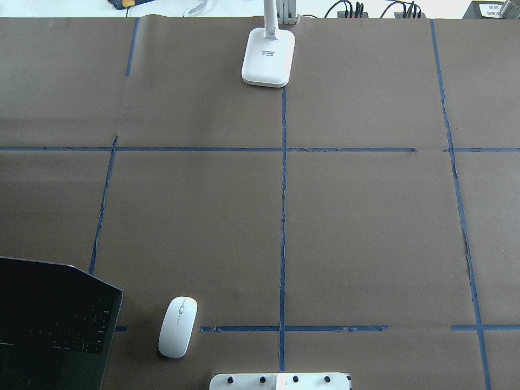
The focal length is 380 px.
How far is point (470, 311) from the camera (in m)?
0.77
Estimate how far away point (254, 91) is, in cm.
95.6
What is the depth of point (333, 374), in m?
0.72
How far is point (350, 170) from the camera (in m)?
0.89
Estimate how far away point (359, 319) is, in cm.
76.5
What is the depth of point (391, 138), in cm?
91.0
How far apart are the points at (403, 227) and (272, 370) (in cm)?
40.1
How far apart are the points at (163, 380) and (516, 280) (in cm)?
74.1
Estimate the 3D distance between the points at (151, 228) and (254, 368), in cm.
36.3
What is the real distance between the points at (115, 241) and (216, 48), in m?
0.55
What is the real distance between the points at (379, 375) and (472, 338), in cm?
20.1
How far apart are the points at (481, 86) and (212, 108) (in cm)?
68.7
